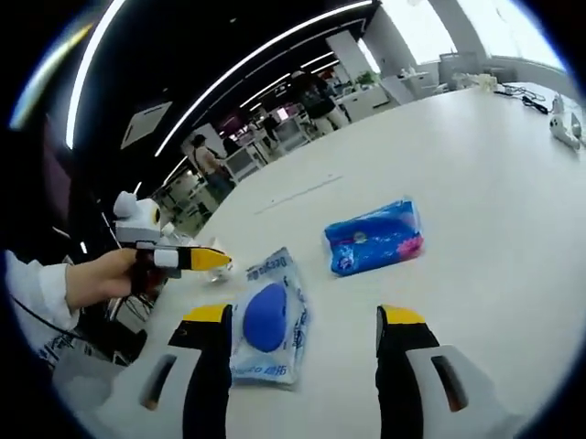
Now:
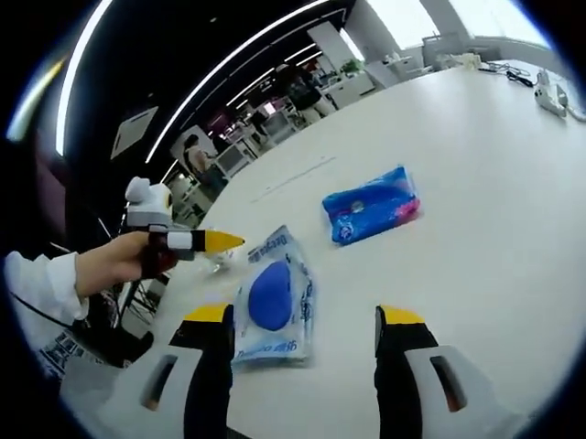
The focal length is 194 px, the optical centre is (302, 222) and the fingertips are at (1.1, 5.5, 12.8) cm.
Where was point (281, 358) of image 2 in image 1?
[270, 381]
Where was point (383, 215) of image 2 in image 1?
[384, 249]
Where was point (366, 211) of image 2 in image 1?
[368, 243]
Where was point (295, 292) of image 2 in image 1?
[289, 318]
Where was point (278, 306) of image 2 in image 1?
[272, 329]
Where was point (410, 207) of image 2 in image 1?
[413, 244]
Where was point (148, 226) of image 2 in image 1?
[136, 243]
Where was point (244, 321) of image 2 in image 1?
[237, 339]
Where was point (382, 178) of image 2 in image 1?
[388, 209]
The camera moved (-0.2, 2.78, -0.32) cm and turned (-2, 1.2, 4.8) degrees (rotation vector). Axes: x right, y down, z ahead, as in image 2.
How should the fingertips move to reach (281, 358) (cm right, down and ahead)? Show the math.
Match in image 1: (270, 381)
Lens distortion: too large to triangulate
Depth ≈ 16.6 cm
Right of the camera ≈ -2.1 cm
Down from the camera ≈ 14.2 cm
Offset = (right, down, depth) - fingertips = (-2.1, 14.2, 16.6) - (1.1, 5.5, 12.8) = (-3.2, 8.7, 3.8) cm
Between the fingers? no
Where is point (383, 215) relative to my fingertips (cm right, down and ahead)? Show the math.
Match in image 1: (384, 249)
Lens distortion: too large to triangulate
Depth ≈ 23.9 cm
Right of the camera ≈ 10.7 cm
Down from the camera ≈ -1.0 cm
Offset = (right, down, depth) - fingertips = (10.7, -1.0, 23.9) - (1.1, 5.5, 12.8) = (9.6, -6.5, 11.1) cm
Between the fingers? no
